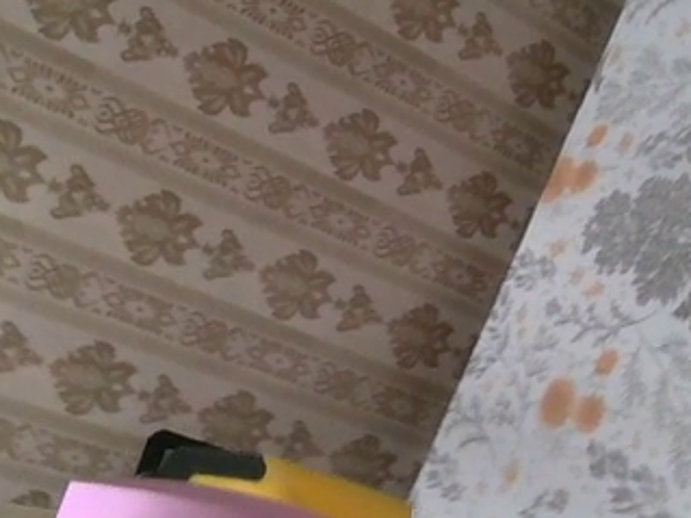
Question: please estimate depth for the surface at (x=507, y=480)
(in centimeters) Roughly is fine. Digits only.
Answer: 65

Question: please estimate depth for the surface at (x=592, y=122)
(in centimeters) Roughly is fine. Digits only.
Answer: 74

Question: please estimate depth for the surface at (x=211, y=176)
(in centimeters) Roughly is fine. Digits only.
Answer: 75

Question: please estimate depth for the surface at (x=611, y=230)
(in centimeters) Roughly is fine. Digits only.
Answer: 66

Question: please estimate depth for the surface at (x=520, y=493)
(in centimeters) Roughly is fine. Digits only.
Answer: 63

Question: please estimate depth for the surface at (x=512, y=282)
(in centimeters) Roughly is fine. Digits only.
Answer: 76

